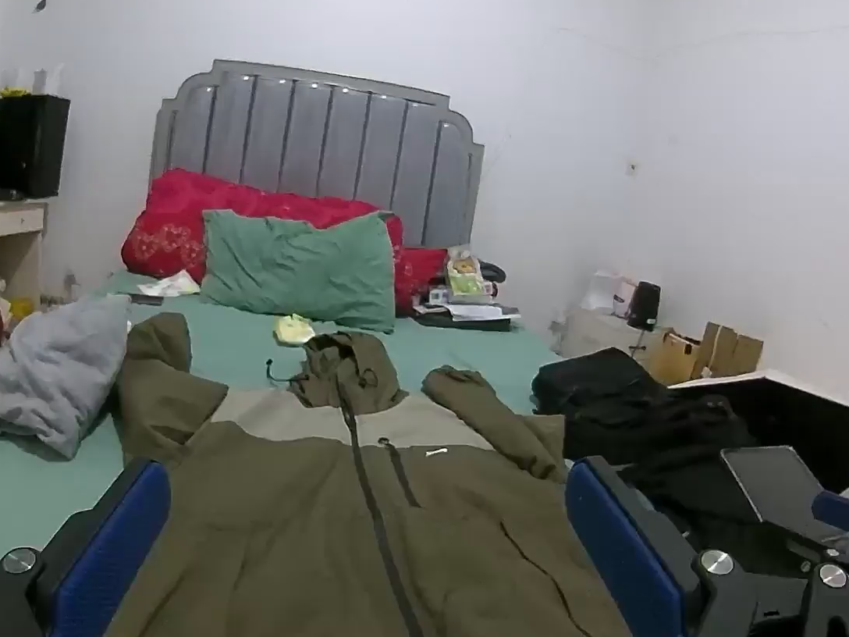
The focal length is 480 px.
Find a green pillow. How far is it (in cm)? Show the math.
Pixel: (263, 265)
Edge pixels: (206, 268), (393, 271)
Apparent size = sqrt((393 - 206)**2 + (271 - 268)**2) = 187 px
True size ~ 60.7 cm
Distance from the camera = focal length * true size / apparent size = 480 * 60.7 / 187 = 155.8 cm
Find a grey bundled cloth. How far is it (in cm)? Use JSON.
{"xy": [46, 385], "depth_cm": 56.0}
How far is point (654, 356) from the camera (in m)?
2.088
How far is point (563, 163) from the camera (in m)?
2.286
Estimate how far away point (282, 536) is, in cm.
47.9
